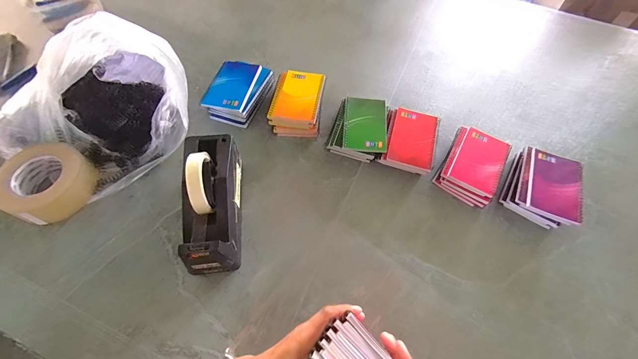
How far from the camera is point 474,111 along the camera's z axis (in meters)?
0.651

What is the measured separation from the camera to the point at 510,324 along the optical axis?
0.429m

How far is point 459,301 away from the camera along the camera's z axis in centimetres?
44.7

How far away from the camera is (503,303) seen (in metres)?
0.445

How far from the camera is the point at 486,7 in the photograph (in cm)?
90.1

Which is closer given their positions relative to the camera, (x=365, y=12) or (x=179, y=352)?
(x=179, y=352)

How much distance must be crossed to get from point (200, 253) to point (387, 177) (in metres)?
0.347

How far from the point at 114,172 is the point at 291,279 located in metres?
0.386

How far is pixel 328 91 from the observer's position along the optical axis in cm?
66.5

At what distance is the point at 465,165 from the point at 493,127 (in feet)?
0.535

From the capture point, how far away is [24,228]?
0.502 metres

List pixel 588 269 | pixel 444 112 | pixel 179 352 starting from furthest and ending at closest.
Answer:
pixel 444 112 > pixel 588 269 > pixel 179 352

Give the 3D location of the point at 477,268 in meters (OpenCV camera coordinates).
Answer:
(0.255, 0.143, 0.472)

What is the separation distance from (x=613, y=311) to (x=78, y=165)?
90.9 cm

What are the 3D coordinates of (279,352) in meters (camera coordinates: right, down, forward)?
(-0.045, 0.196, 0.334)

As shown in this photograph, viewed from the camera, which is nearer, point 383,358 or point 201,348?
point 383,358

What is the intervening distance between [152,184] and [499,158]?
0.639 metres

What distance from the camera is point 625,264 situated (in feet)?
1.596

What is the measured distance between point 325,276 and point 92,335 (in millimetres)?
346

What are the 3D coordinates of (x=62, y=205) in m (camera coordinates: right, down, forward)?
(-0.447, 0.045, 0.512)

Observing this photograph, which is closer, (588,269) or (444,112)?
(588,269)

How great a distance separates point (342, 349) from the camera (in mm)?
303

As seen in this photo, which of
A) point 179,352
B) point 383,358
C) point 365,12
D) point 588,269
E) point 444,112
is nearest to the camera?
point 383,358
